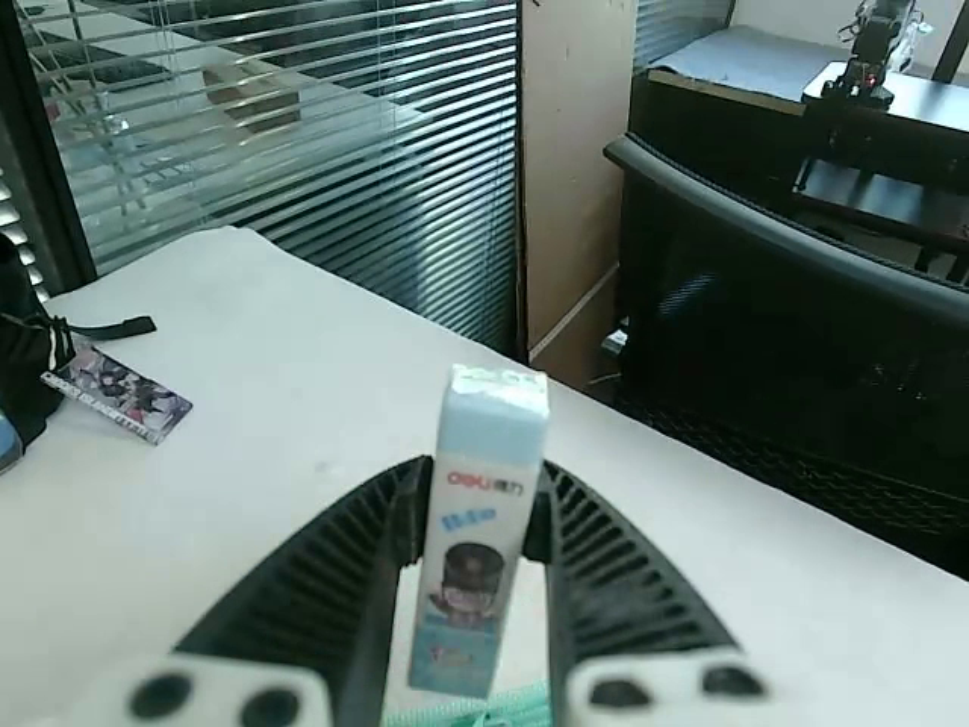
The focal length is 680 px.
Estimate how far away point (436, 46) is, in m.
1.050
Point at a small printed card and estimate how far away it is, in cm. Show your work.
Pixel: (137, 402)
Edges: (67, 364), (175, 424)
Size in the image = √((175 - 67)² + (424 - 364)²) = 124 px
Actual size ≈ 9.6 cm
Depth = focal length × actual size / size in the image = 680 × 9.6 / 124 = 52.6 cm
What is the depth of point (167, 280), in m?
0.711
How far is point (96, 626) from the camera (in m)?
0.414
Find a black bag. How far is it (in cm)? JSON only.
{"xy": [35, 340], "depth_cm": 50.4}
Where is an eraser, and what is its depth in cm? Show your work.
Pixel: (489, 458)
Edges: (427, 525), (523, 538)
Size in the image = √((523 - 427)² + (538 - 525)²) = 97 px
Actual size ≈ 1.8 cm
Depth = focal length × actual size / size in the image = 680 × 1.8 / 97 = 12.6 cm
